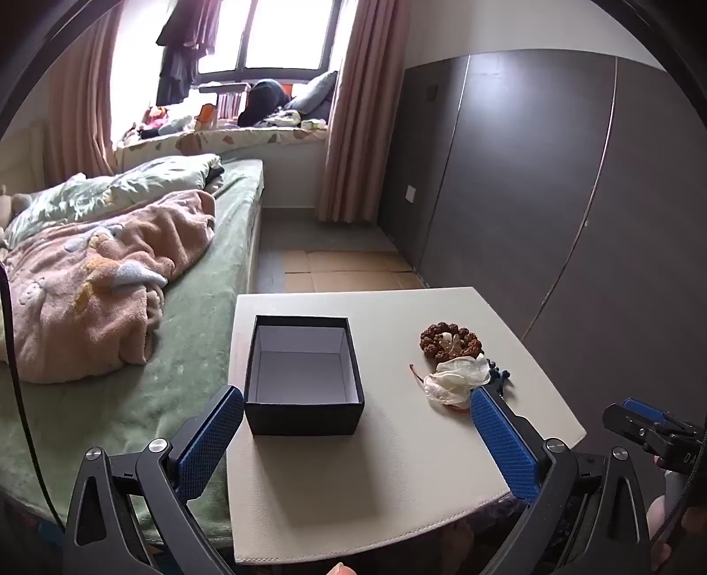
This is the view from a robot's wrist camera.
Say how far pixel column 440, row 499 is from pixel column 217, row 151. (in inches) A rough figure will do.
roughly 73 inches
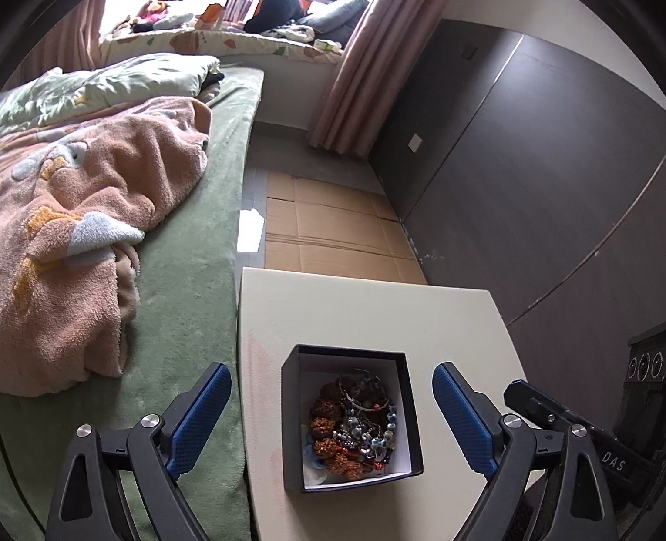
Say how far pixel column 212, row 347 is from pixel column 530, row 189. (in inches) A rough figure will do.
roughly 36 inches
